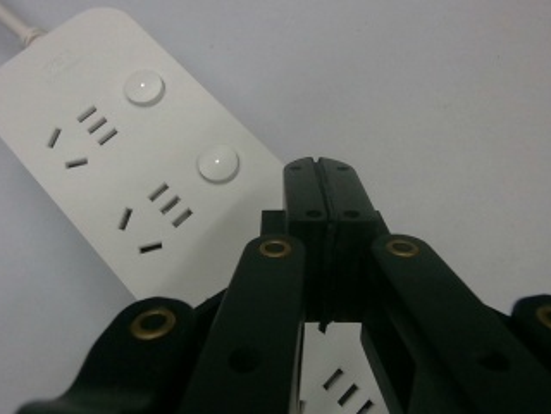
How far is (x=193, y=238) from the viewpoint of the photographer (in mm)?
129

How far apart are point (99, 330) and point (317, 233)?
11.3 centimetres

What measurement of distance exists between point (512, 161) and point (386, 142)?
0.193 feet

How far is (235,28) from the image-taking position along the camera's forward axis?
19.2 cm

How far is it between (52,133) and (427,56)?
17.3cm

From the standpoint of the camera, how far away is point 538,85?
0.180 metres

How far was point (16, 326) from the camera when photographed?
15.1 centimetres

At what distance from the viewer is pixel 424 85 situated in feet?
0.593

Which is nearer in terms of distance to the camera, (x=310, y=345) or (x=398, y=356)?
(x=398, y=356)

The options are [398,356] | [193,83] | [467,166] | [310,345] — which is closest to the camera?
[398,356]

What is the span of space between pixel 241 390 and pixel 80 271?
0.439 feet

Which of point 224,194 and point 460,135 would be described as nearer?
point 224,194

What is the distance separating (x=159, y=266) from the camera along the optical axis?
0.414 ft

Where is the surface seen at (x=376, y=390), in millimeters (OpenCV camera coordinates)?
(31, 57, 115)

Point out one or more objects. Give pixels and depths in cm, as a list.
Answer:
- strip (121, 163): 13.7 cm

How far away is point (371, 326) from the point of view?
80 mm

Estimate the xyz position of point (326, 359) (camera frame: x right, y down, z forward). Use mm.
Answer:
(16, 48, 117)

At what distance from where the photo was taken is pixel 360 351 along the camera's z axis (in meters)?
0.118
